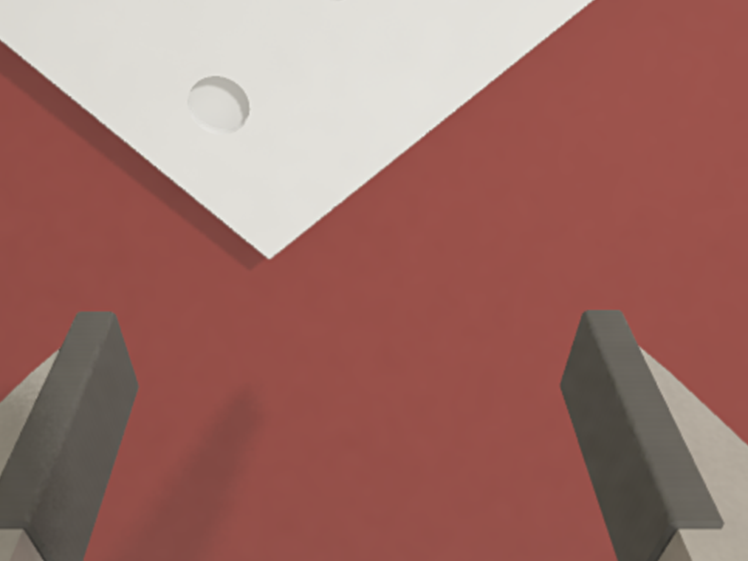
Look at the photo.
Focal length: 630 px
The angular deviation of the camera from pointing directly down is 38°.
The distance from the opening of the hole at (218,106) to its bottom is 0.4 centimetres.
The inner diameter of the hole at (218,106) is 1.6 centimetres.
